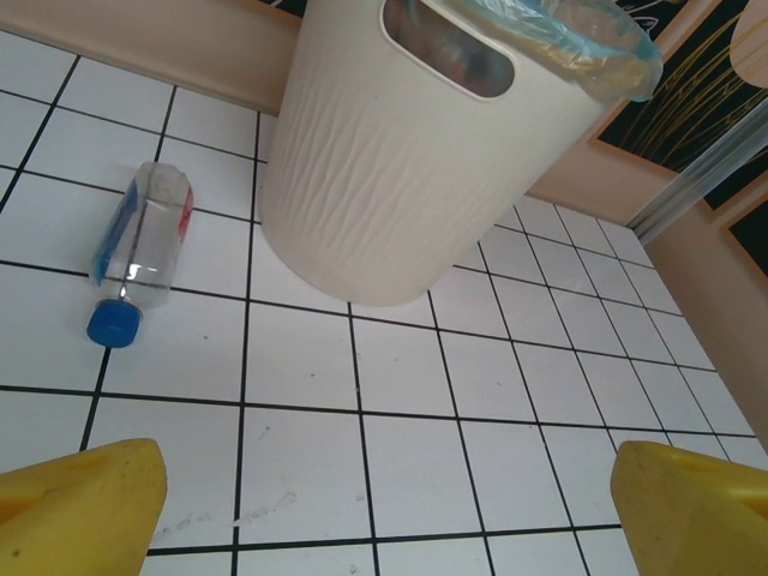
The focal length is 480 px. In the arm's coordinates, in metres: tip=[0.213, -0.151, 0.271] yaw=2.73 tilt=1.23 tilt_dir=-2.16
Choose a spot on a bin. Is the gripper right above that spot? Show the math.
Bin: at (399, 159)
Going straight down, the gripper lands: below the image
Error right in the image ≈ 0.051 m
Error up in the image ≈ 0.256 m
Image right, in the arm's axes = (cos(yaw), sin(yaw)) = (cos(2.73), sin(2.73)) = (-0.916, 0.400)
Image up, in the arm's axes = (-sin(yaw), cos(yaw)) = (-0.400, -0.916)
Move = error right × image right + error up × image up = 0.051 × (-0.916, 0.400) + 0.256 × (-0.400, -0.916) = (-0.149, -0.214) m
Target = tip + move = (0.213, -0.151) + (-0.149, -0.214) = (0.064, -0.365) m
Length of the move = √((-0.149)² + (-0.214)²) = 0.261 m
Lined up (within 0.02 m)? 0.261 ≥ 0.02, so no
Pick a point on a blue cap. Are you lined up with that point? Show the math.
Blue cap: at (113, 327)
Going straight down, the gripper lands: below the image
Error right in the image ≈ -0.094 m
Error up in the image ≈ 0.156 m
Image right, in the arm's axes = (cos(yaw), sin(yaw)) = (cos(2.73), sin(2.73)) = (-0.916, 0.400)
Image up, in the arm's axes = (-sin(yaw), cos(yaw)) = (-0.400, -0.916)
Move = error right × image right + error up × image up = -0.094 × (-0.916, 0.400) + 0.156 × (-0.400, -0.916) = (0.024, -0.180) m
Target = tip + move = (0.213, -0.151) + (0.024, -0.180) = (0.237, -0.331) m
Length of the move = √(0.024² + (-0.180)²) = 0.182 m
Lined up (within 0.02 m)? 0.182 ≥ 0.02, so no
